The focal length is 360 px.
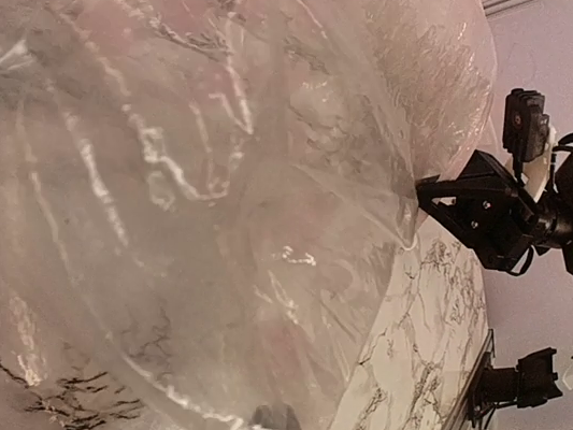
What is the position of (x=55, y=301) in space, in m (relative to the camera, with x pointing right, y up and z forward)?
(-0.075, -0.028, 0.099)

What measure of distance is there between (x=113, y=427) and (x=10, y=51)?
143 millimetres

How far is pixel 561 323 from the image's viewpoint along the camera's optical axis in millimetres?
619

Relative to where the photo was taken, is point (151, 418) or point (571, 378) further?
point (571, 378)

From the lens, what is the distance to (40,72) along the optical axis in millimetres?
108

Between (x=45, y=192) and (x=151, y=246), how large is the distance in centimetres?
4.6

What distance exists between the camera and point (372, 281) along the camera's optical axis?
270mm

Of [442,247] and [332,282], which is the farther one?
[442,247]

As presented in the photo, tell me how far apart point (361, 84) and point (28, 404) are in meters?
0.362

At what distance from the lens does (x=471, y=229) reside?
0.284m

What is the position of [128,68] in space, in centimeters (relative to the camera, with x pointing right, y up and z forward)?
(-6.9, 6.6, 14.1)

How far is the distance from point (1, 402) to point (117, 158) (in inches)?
3.85

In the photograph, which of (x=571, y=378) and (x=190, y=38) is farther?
(x=571, y=378)

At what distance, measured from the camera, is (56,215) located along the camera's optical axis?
106 millimetres

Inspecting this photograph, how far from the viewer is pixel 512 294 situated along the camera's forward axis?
69.6 centimetres

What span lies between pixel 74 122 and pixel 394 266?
0.889ft

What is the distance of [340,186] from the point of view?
0.857 ft

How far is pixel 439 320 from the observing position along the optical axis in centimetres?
39.1

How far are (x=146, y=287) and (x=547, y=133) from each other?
0.958 feet

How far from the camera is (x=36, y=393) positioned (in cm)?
8.5

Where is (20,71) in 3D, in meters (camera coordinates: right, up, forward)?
(-0.097, 0.054, 0.102)

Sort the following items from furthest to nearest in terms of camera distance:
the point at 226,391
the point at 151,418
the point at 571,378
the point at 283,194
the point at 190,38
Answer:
the point at 571,378, the point at 283,194, the point at 190,38, the point at 226,391, the point at 151,418

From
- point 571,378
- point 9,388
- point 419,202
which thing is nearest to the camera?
point 9,388
